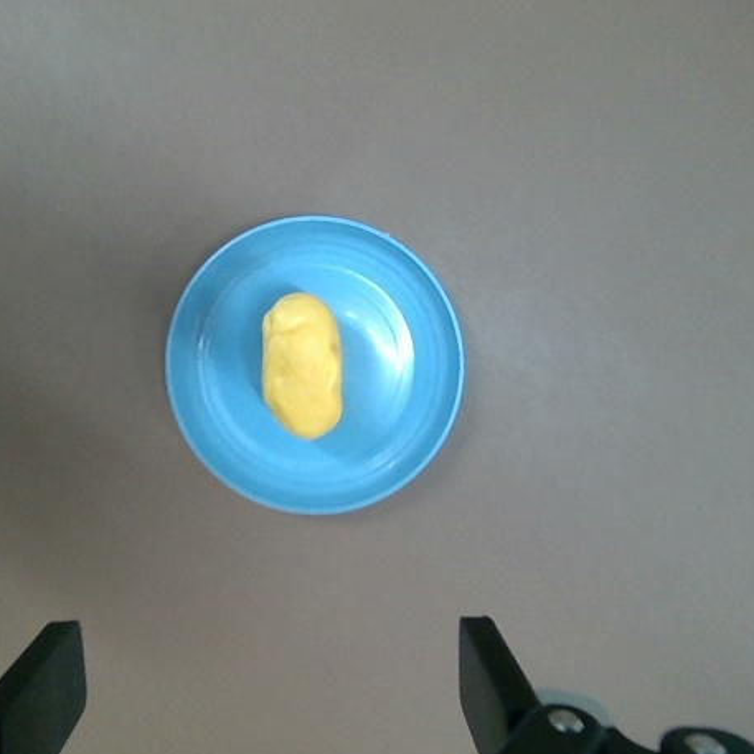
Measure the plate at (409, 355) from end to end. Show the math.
Actual span: about 19.6 cm
Edges: (315, 216), (315, 513)
Apparent span = 513 - 216 = 297 px
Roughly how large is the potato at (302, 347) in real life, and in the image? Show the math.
Actual span: about 9.0 cm
Edges: (302, 292), (302, 438)
Apparent span = 438 - 292 = 146 px
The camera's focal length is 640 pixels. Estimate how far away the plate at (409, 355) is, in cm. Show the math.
Distance from the camera = focal length * actual span / apparent span = 640 * 19.6 / 297 = 42.2 cm
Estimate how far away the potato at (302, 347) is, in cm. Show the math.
Distance from the camera = focal length * actual span / apparent span = 640 * 9.0 / 146 = 39.5 cm
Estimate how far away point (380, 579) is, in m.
0.460
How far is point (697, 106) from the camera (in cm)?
39.9
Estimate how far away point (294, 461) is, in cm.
44.2
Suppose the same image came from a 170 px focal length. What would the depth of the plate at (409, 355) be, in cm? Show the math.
Distance from the camera = focal length * actual span / apparent span = 170 * 19.6 / 297 = 11.2 cm
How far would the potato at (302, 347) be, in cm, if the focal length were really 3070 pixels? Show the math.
Distance from the camera = focal length * actual span / apparent span = 3070 * 9.0 / 146 = 189.2 cm
